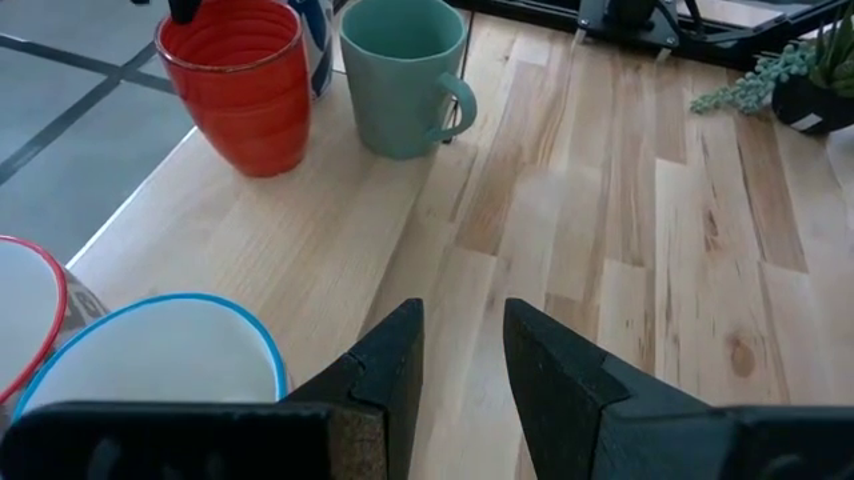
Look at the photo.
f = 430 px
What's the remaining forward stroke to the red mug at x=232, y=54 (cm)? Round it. 23 centimetres.
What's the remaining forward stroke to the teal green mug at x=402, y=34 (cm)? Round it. 27 centimetres.
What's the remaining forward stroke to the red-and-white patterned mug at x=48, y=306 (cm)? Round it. 4 centimetres.
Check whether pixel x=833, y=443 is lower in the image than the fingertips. Yes.
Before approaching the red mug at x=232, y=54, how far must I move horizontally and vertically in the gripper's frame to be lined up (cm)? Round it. 15 centimetres to the left; 8 centimetres up.
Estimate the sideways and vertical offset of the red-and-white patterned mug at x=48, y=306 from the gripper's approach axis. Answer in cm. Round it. 15 centimetres to the left; 2 centimetres down.
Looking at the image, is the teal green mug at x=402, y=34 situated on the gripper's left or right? Left.
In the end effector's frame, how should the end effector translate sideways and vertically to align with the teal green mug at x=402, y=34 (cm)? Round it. 3 centimetres to the left; 9 centimetres up.
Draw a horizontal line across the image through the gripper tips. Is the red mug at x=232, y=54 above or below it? Above.
